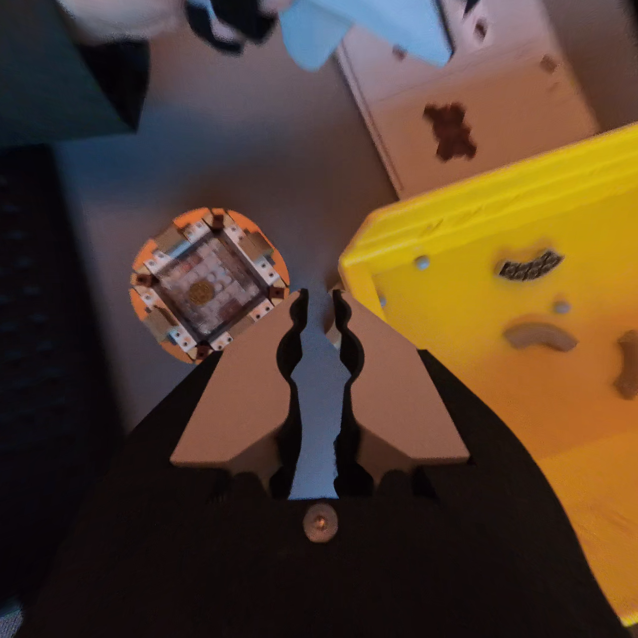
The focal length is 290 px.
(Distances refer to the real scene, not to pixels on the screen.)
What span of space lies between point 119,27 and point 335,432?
0.28 m

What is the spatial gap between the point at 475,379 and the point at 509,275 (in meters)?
0.09

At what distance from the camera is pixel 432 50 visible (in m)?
0.12

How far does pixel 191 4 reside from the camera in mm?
163

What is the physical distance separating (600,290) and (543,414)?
0.366ft

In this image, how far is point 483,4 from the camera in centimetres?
24.5

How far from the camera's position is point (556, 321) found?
233 millimetres

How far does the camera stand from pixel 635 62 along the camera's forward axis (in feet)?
0.80

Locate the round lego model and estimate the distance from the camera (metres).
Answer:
(208, 285), 0.195 metres

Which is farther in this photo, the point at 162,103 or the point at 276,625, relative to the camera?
the point at 162,103

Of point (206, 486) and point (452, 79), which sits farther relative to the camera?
point (452, 79)

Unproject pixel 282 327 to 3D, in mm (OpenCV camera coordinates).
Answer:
(-13, 3, 107)

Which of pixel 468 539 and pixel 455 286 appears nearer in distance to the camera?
pixel 468 539

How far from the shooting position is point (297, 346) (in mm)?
107

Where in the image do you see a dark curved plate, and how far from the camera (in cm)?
(530, 266), 22.6 cm

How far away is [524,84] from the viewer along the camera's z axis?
0.24 metres

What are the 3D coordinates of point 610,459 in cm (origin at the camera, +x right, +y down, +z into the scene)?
(21.0, 10.2, 20.7)

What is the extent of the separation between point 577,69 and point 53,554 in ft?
1.82

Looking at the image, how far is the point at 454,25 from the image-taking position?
245 mm
